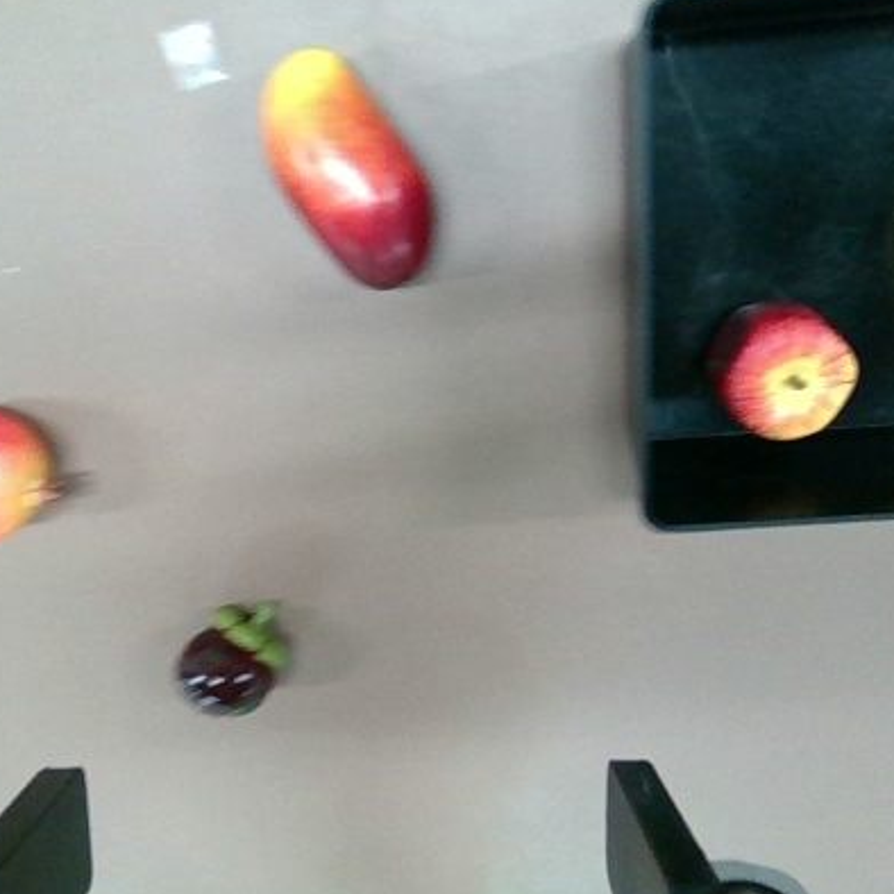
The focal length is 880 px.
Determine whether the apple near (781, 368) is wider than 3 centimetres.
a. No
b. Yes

b.

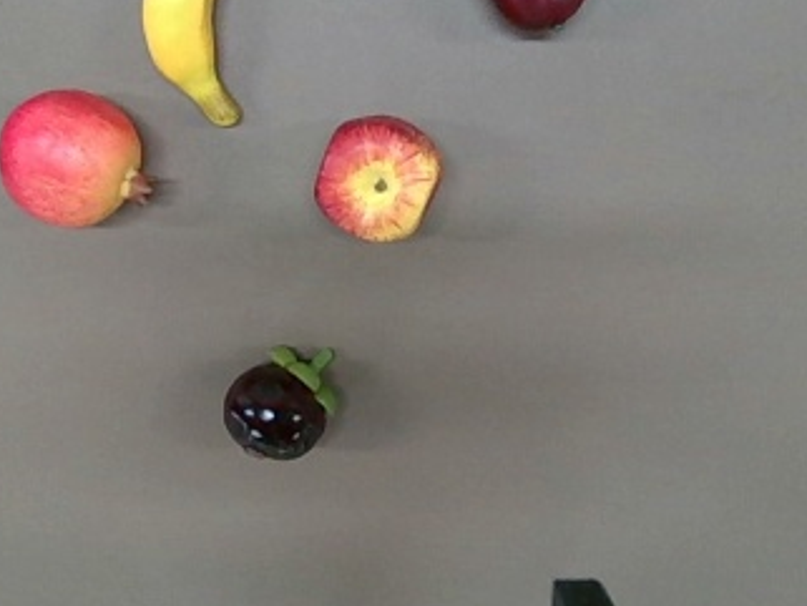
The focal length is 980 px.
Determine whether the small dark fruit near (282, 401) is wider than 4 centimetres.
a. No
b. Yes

b.

